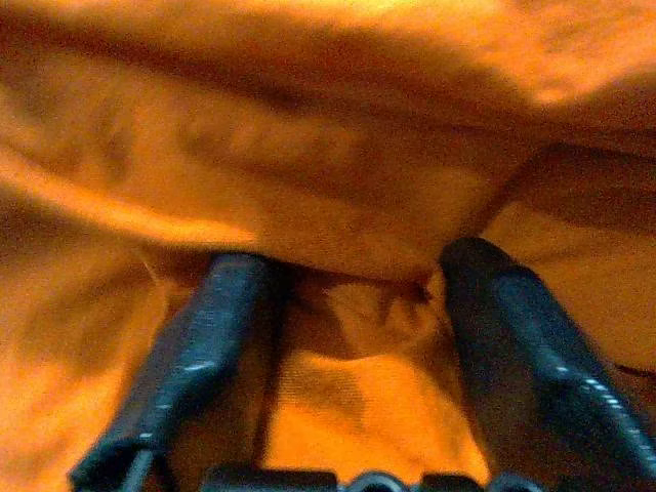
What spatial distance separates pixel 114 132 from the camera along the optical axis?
7.9 cm

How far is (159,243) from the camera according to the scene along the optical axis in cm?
8.0

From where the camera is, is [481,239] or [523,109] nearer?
[523,109]

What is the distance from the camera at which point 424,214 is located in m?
0.092

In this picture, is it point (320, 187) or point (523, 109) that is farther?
point (320, 187)

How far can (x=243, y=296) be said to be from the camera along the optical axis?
66mm

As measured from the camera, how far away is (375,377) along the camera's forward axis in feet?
0.285

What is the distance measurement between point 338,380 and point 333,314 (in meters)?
0.014

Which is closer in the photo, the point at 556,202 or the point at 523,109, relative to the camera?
the point at 523,109

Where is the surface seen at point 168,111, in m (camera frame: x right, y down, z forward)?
(-0.029, -0.024, 0.077)

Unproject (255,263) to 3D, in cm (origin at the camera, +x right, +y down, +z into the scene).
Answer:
(-1.3, 0.4, 7.6)

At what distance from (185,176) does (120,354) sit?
4.0 centimetres

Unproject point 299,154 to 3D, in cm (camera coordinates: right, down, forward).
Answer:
(-0.5, -1.7, 8.1)

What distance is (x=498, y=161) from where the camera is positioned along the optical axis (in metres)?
0.081

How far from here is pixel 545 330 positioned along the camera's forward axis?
0.062m

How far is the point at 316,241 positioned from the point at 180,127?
0.111 feet

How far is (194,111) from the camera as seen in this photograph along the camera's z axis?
0.076 m

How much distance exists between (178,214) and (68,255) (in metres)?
0.030

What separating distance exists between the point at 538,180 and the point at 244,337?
0.070m

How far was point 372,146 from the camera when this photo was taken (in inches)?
3.22
